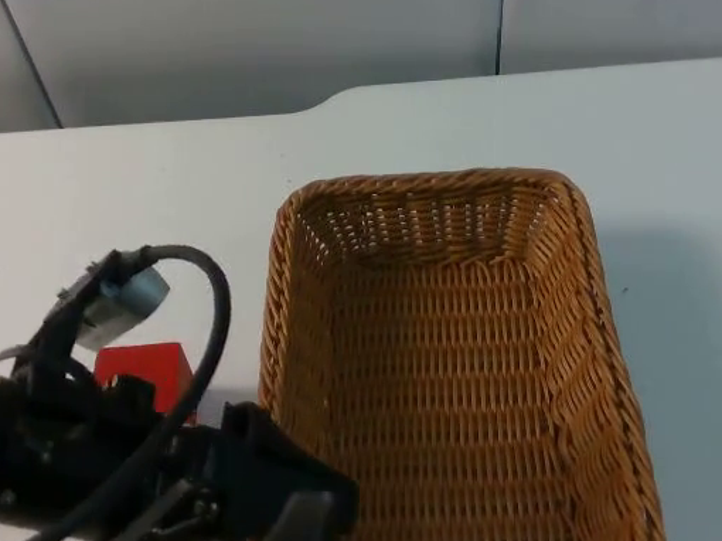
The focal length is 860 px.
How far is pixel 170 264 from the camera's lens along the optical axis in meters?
0.628

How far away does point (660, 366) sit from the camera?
534mm

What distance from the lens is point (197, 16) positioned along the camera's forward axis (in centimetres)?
74.1

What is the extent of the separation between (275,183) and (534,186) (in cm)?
21.2

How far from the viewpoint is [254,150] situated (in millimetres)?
704

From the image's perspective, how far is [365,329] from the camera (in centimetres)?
56.8

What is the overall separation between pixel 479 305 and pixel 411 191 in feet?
0.287

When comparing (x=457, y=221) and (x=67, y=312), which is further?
(x=457, y=221)

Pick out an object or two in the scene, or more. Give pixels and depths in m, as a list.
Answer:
- grey partition wall (259, 31): 0.753 m

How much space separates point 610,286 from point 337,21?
1.092ft

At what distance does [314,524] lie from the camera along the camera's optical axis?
10.3 cm

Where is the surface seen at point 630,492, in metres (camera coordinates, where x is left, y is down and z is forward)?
(-0.131, 0.108, 0.413)

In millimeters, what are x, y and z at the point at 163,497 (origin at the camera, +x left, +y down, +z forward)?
(74, 85, 321)

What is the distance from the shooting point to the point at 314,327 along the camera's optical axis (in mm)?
543

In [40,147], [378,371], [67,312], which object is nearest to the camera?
[67,312]

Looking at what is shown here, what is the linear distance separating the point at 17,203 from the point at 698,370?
0.513 metres

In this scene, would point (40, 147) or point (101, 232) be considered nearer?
point (101, 232)

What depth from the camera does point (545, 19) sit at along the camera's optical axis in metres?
0.744
